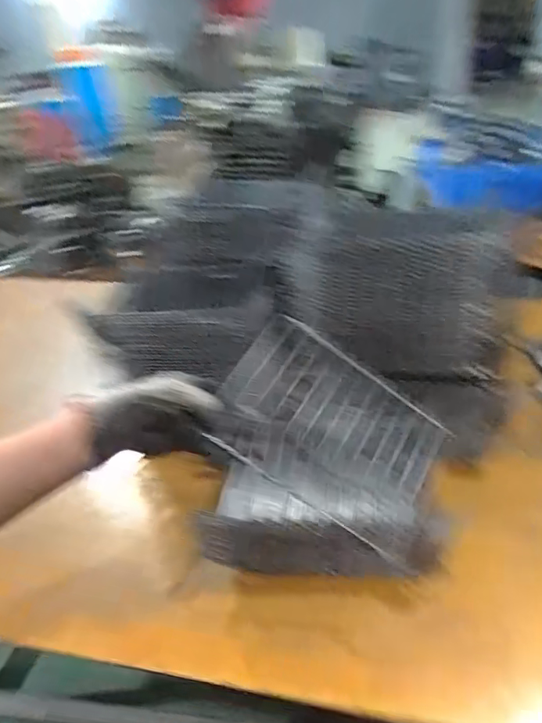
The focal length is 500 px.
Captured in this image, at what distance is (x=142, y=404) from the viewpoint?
478 mm

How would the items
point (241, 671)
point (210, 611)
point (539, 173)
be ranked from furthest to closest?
point (539, 173), point (210, 611), point (241, 671)

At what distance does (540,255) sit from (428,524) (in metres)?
1.380

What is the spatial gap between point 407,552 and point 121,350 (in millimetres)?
573

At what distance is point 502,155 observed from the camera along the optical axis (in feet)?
7.697

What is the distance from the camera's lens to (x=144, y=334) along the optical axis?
842 millimetres

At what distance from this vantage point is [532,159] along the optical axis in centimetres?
212.1

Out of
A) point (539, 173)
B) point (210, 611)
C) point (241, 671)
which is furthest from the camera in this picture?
point (539, 173)

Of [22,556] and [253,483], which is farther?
[22,556]

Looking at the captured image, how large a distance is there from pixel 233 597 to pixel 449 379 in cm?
42.5

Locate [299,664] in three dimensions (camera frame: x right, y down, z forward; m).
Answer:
(0.030, 0.326, 0.496)

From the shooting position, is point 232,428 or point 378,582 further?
point 378,582

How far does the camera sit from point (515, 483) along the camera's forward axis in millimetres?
707

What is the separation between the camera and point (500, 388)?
67.1cm

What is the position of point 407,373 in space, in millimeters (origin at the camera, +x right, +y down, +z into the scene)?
(210, 19, 751)

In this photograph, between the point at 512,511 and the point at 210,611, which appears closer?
the point at 210,611

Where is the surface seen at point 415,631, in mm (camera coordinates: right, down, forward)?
(166, 311, 522)

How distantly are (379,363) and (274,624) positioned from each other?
1.345 feet

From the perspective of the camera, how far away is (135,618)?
0.586 metres

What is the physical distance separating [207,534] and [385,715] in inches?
10.62

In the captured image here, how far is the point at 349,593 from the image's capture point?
575 mm

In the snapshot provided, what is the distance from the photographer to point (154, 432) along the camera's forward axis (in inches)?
19.02

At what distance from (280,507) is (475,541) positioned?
0.982 ft
